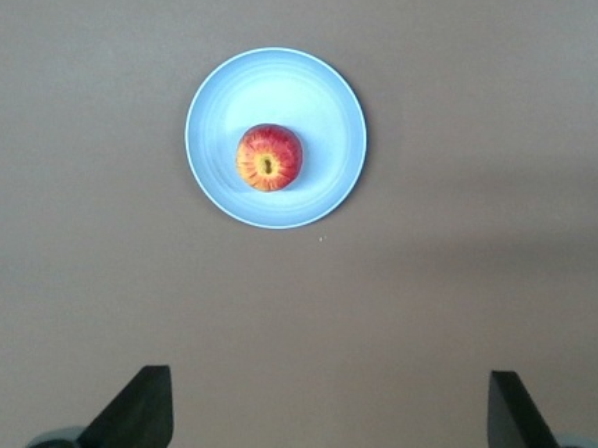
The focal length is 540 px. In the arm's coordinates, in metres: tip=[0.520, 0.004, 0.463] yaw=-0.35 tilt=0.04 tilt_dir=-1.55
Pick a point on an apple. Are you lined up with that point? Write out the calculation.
Apple: at (269, 147)
Spot straight below the gripper: (351, 203)
Gap right in the image ~ -0.081 m
Gap up in the image ~ 0.067 m
Image right, in the arm's axes = (cos(yaw), sin(yaw)) = (cos(-0.35), sin(-0.35)) = (0.939, -0.343)
Image up, in the arm's axes = (-sin(yaw), cos(yaw)) = (0.343, 0.939)
Move = gap right * image right + gap up * image up = -0.081 * (0.939, -0.343) + 0.067 * (0.343, 0.939) = (-0.053, 0.091) m
Target = tip + move = (0.520, 0.004) + (-0.053, 0.091) = (0.467, 0.095) m
Length of the move = sqrt((-0.053)**2 + 0.091**2) = 0.105 m
Lined up (within 0.02 m)? 0.105 >= 0.02, so no
